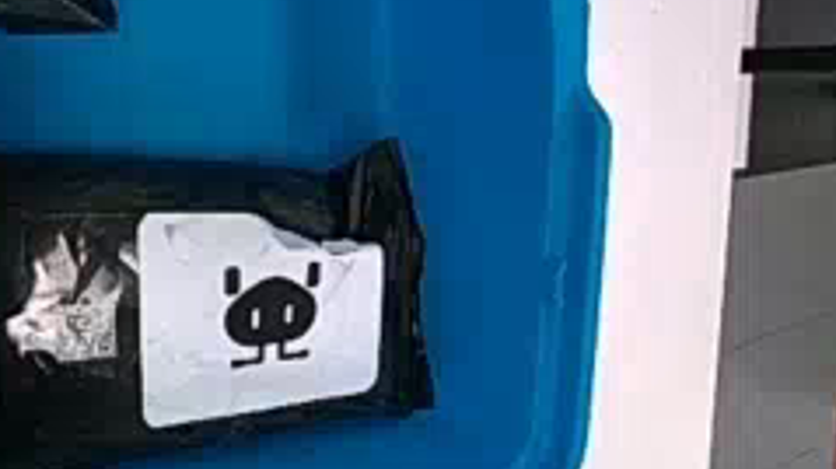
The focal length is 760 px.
What's the camera's distance to the white label located at (257, 299)? (in inches) Tell me briefly.

Estimated at 7.7 inches.

Looking at the white label located at (257, 299), how wide is it? (in inches) Answer in a sentence.

I'd estimate 2.6 inches.

In this picture, how far from the camera is the black packet? (in inches) Tell me briefly.

6.9 inches, roughly.

